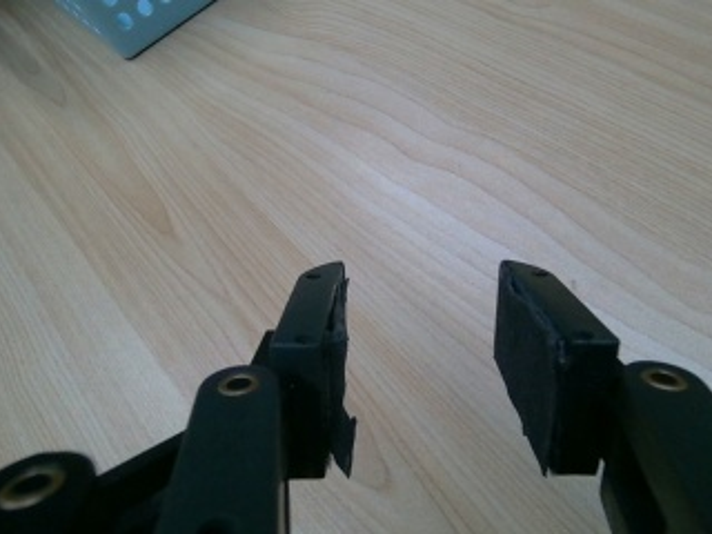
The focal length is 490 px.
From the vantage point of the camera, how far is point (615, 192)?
0.657ft

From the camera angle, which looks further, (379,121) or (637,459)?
(379,121)

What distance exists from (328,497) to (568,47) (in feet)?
0.791

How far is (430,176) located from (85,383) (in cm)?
17.5

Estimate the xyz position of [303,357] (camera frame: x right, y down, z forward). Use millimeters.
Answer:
(-8, 13, 73)

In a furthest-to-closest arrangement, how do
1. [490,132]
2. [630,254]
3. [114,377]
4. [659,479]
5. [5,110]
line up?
[5,110] → [490,132] → [114,377] → [630,254] → [659,479]

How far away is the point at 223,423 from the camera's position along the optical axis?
0.204ft

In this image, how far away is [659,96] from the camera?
219 mm

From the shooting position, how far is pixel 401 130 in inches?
9.51

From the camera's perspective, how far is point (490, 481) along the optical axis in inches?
6.27

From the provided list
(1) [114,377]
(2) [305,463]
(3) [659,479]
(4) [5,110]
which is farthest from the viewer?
(4) [5,110]

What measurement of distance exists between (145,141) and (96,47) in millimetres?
110

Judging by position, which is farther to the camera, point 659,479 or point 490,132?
point 490,132

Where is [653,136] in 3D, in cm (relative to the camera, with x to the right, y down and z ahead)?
(13.4, -5.9, 20.9)

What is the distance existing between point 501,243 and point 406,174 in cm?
5.7

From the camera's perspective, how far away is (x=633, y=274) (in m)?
0.182

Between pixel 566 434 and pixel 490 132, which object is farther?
pixel 490 132

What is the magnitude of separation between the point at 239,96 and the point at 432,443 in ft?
0.705

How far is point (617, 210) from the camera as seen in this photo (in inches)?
7.73

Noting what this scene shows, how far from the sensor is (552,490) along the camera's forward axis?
154mm

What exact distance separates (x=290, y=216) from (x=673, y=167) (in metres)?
0.171

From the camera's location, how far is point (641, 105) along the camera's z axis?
0.218 meters

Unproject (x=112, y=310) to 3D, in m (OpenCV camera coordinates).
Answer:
(-0.110, 0.020, 0.225)
